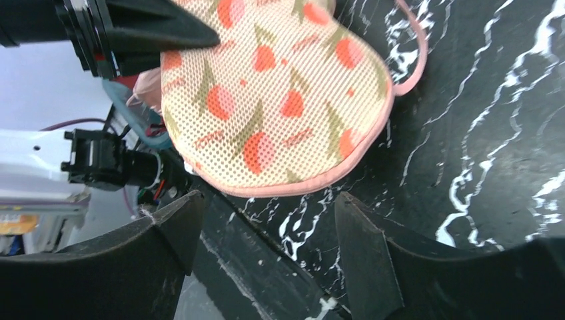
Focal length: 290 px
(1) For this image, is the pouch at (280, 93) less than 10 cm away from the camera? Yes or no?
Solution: No.
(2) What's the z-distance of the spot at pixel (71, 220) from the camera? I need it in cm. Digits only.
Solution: 78.7
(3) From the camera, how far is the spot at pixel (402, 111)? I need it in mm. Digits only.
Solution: 275
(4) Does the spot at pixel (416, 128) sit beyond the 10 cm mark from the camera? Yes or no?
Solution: Yes.
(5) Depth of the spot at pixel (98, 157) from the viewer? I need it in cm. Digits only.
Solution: 41.8
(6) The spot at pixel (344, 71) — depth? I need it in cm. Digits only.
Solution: 20.9
